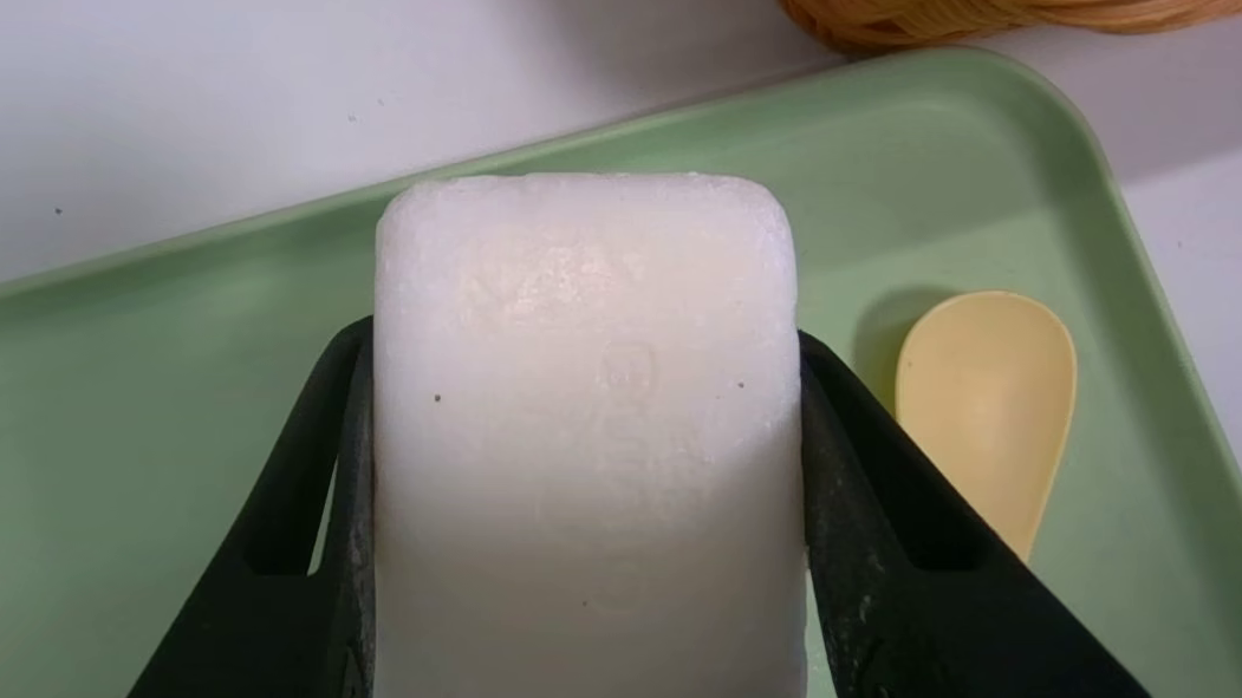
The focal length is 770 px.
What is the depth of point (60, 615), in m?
0.150
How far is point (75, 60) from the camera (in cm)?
17.0
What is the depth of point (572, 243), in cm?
11.2
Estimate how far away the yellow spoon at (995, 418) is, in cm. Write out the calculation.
Actual size ≈ 4.0 cm
Edges: (895, 386), (1065, 441)
Apparent size = √((1065 − 895)² + (441 − 386)²) = 179 px
Depth = focal length × actual size / apparent size = 770 × 4.0 / 179 = 17.2 cm
